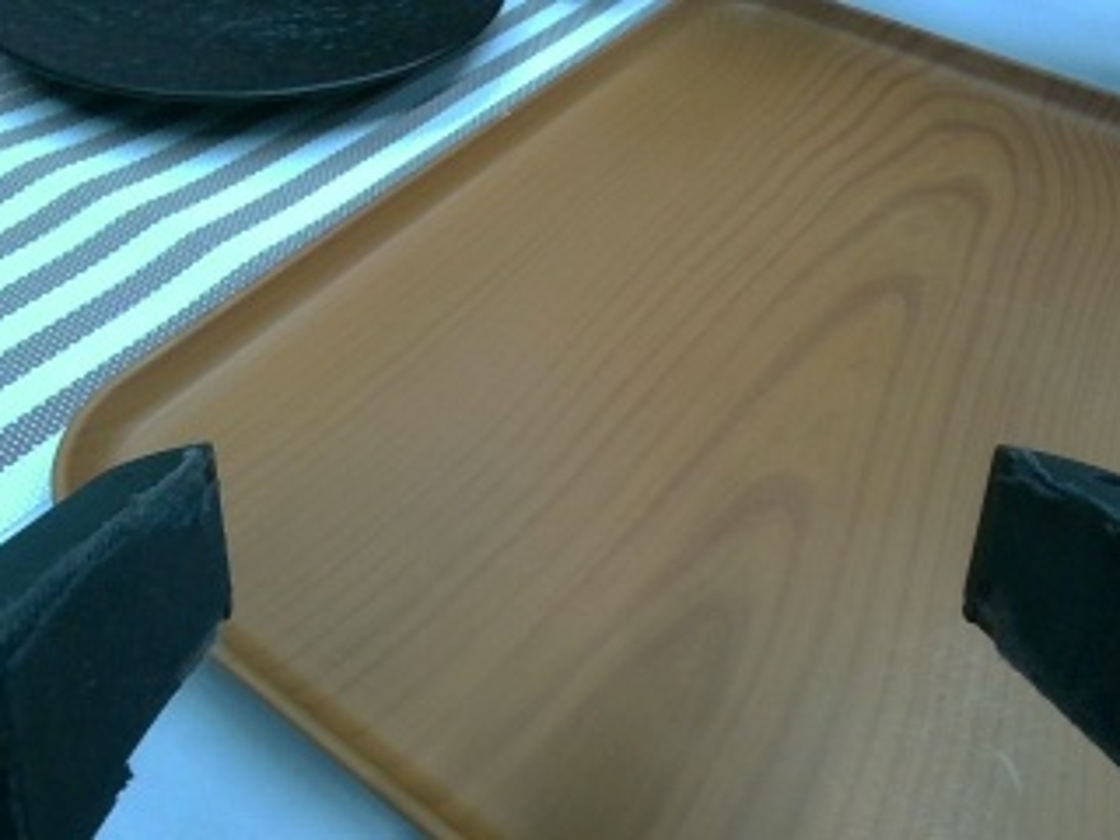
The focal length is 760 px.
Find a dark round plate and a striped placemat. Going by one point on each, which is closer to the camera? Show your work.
Dark round plate: at (211, 50), depth: about 28.7 cm
Striped placemat: at (29, 218), depth: about 23.2 cm
Compare the depths: 23.2 < 28.7
Answer: striped placemat
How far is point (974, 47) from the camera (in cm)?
33.6
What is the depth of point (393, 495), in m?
0.18
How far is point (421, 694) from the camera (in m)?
0.15
